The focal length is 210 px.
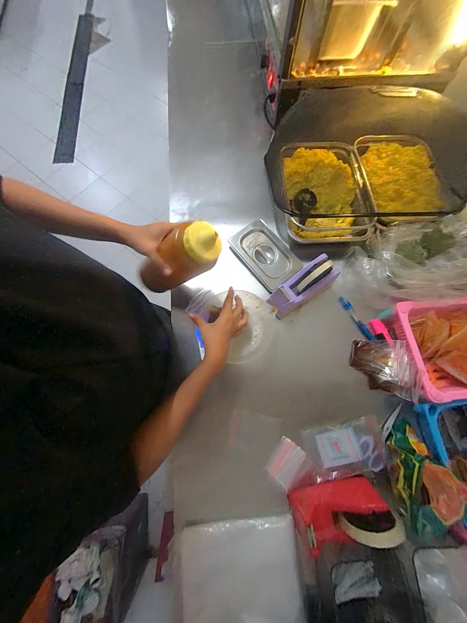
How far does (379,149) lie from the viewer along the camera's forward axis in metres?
0.573

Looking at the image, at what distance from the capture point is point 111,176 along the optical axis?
5.945 feet

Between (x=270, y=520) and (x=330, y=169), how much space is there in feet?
2.546

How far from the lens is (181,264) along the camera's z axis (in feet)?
1.143

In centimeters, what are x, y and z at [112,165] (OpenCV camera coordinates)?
(-107.5, -130.3, 186.0)

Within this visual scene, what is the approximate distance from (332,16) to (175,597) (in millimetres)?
1476

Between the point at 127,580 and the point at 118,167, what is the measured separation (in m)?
2.541

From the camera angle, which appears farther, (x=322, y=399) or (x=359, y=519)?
(x=322, y=399)

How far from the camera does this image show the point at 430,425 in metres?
0.392

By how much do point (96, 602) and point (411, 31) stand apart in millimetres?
1753

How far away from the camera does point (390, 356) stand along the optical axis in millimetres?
426

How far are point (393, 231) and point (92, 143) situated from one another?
2.496m

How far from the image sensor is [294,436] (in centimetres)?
42.7

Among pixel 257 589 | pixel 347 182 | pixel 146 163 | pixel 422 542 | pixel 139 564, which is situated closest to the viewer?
pixel 422 542

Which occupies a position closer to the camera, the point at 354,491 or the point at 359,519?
the point at 359,519

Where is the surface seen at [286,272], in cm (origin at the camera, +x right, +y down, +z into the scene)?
(12.9, -9.4, 50.5)

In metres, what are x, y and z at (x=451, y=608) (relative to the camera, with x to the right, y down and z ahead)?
(0.309, 0.420, 0.296)

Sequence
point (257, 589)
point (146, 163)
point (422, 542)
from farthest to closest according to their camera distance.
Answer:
point (146, 163)
point (257, 589)
point (422, 542)

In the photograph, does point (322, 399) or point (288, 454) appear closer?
point (288, 454)

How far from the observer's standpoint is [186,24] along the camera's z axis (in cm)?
106.6

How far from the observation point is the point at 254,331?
1.476 feet

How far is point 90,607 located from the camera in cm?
60.2

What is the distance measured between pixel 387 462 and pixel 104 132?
2.872 meters
